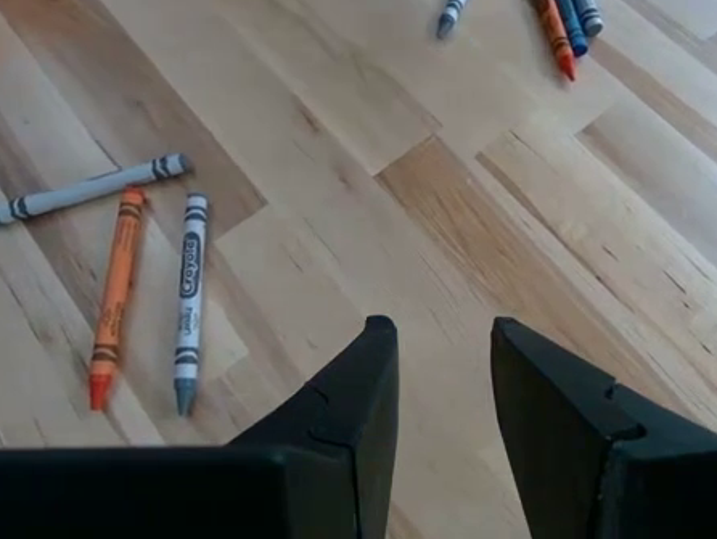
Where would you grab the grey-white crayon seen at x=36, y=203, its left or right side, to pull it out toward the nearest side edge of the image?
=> left
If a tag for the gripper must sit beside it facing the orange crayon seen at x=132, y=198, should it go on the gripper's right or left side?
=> left
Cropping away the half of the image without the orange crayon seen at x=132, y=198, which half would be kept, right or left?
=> left
